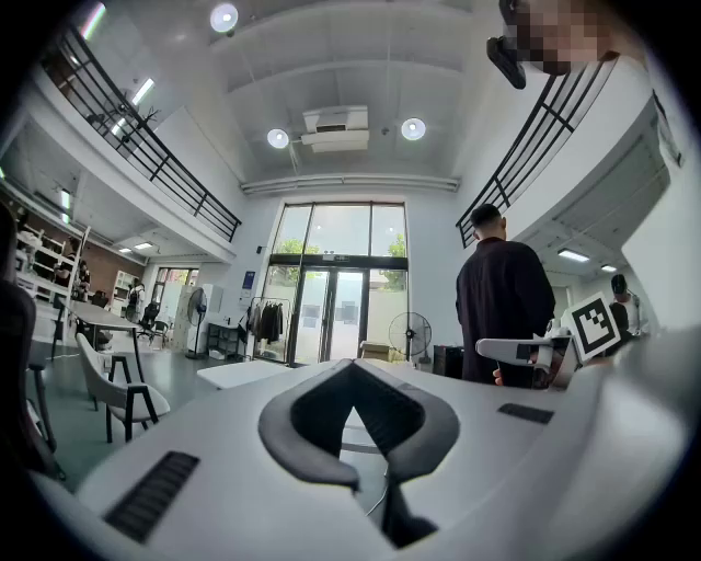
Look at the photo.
Question: distance from camera to the table near (246, 374)?
Options: 0.42m | 0.81m
Answer: 0.81m

Question: I need to know if the surface at (387, 160) is closer than 7m to the camera.
Options: Yes | No
Answer: Yes

Question: From the camera, how far is the surface at (196, 295)?
Options: 2.96m | 2.01m | 4.36m
Answer: 2.96m

Question: If you measured straight from the table near (246, 374) to the surface at (196, 295) with a ruler, what would you get?
Options: 6.66m | 3.62m | 1.07m | 1.97m
Answer: 3.62m

